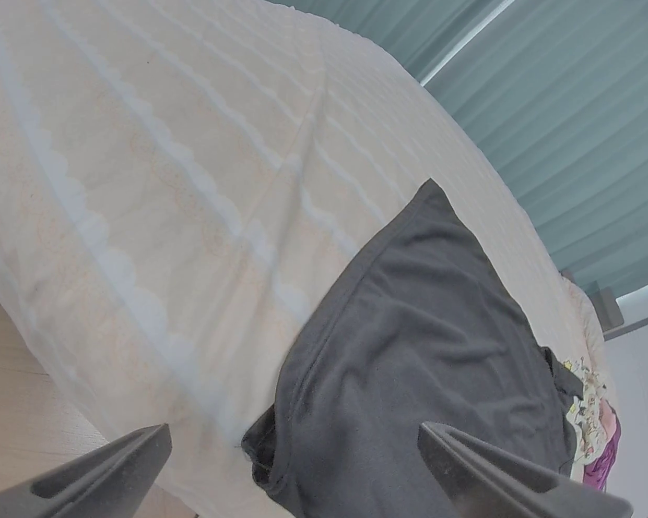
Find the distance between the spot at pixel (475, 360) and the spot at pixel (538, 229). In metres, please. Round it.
1.68 metres.
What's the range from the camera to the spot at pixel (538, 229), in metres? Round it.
1.44 metres.
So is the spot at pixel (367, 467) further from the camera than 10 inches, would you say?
No.
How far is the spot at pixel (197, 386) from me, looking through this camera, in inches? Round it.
4 inches.
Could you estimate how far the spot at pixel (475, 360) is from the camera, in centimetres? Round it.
25 centimetres.
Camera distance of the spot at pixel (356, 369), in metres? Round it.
0.16 metres.
